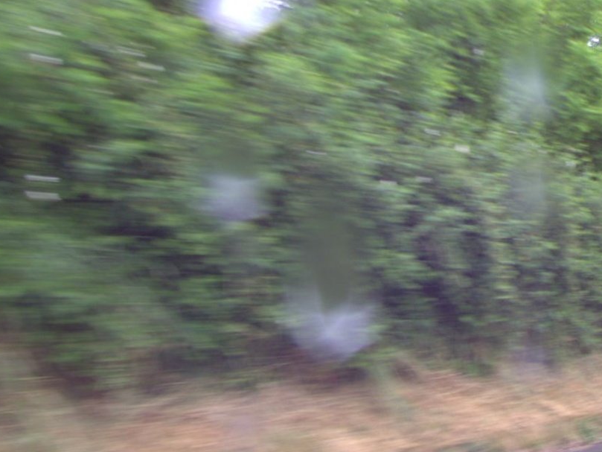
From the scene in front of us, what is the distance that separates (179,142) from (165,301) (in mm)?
1058

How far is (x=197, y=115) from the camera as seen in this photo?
18.3ft

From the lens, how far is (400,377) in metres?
6.18

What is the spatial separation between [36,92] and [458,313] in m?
4.00

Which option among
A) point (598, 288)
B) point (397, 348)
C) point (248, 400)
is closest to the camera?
point (248, 400)

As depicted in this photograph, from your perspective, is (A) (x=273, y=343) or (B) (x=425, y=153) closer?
(A) (x=273, y=343)

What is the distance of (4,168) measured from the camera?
200 inches

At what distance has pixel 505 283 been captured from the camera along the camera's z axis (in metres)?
6.80

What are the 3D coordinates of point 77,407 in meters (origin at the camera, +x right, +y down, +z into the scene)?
(-1.38, 1.10, 4.79)

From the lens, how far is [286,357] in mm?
5731

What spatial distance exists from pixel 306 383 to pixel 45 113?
2.58 m

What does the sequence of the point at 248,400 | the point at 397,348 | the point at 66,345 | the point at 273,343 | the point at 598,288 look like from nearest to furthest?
the point at 66,345, the point at 248,400, the point at 273,343, the point at 397,348, the point at 598,288

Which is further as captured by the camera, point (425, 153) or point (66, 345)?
point (425, 153)

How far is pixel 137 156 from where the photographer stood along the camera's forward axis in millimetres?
5106

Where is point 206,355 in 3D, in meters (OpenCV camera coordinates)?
(-0.65, 0.87, 5.25)

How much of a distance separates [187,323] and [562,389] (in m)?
3.82

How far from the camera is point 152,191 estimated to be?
537cm

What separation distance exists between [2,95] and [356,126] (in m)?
2.64

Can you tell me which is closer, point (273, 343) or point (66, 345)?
point (66, 345)

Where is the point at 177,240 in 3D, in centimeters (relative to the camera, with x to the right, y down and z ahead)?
(-80, 10, 507)

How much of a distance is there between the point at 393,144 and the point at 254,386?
93.5 inches

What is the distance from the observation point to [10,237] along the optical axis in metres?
4.68

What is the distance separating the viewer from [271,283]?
555 cm
